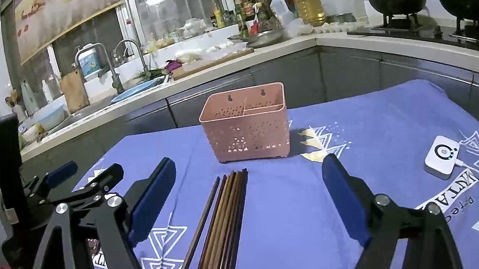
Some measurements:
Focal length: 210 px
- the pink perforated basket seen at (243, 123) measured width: 15.7 cm.
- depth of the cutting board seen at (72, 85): 102.2 cm.
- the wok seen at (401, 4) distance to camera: 58.4 cm.
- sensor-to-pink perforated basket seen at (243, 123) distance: 36.9 cm.
